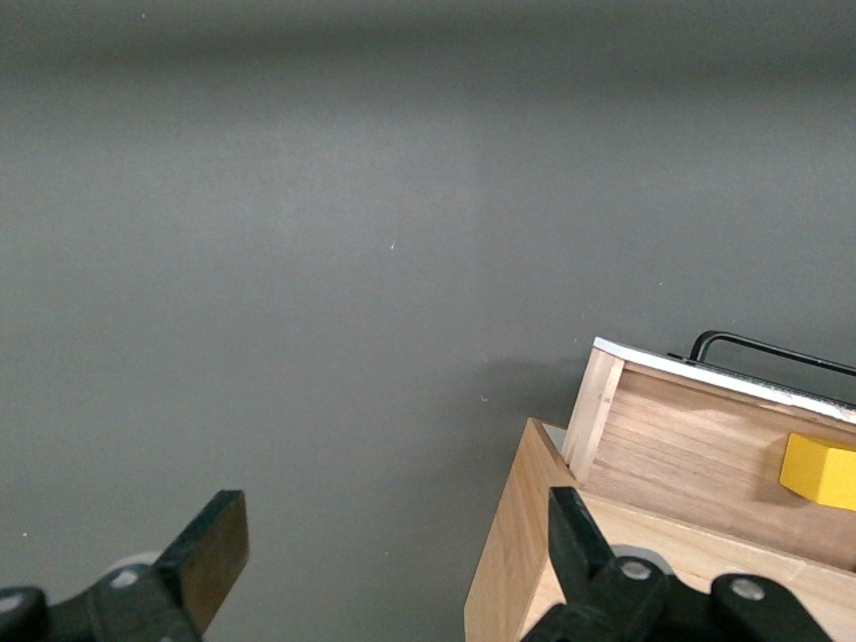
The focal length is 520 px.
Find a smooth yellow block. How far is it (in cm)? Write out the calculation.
Position in the image: (819, 468)
Edge pixels: (816, 502), (827, 440)
Span in the image = sqrt((827 - 816)^2 + (502 - 440)^2) = 63 px
Physical span: about 5.3 cm
Depth = focal length * physical span / span in the image = 520 * 5.3 / 63 = 43.7 cm
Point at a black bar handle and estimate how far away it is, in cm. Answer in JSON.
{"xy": [702, 344], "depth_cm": 44.8}
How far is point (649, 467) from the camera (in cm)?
48.5
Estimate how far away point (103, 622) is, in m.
0.092
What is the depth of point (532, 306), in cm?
59.0
